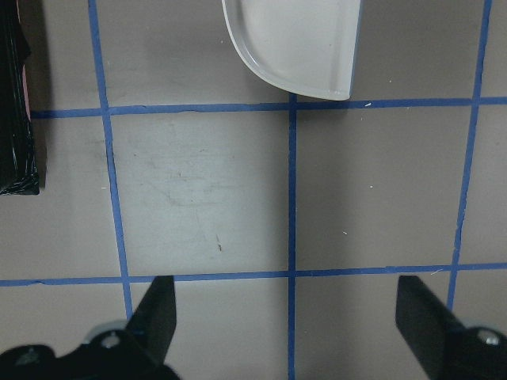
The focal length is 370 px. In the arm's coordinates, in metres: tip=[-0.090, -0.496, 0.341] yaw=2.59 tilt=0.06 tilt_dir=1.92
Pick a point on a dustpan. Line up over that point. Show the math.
Dustpan: at (296, 43)
Spot straight below the gripper: (261, 156)
Gap right in the image: about 0.045 m
Gap up in the image: about 0.139 m
Image right, in the arm's axes = (cos(yaw), sin(yaw)) = (cos(2.59), sin(2.59)) = (-0.852, 0.524)
Image up, in the arm's axes = (-sin(yaw), cos(yaw)) = (-0.524, -0.852)
Move = gap right * image right + gap up * image up = 0.045 * (-0.852, 0.524) + 0.139 * (-0.524, -0.852) = (-0.111, -0.095) m
New position = tip + move = (-0.090, -0.496) + (-0.111, -0.095) = (-0.201, -0.591) m
Distance to move = sqrt((-0.111)^2 + (-0.095)^2) = 0.146 m
Lined up to begin with (within 0.02 m)? 0.146 >= 0.02, so no
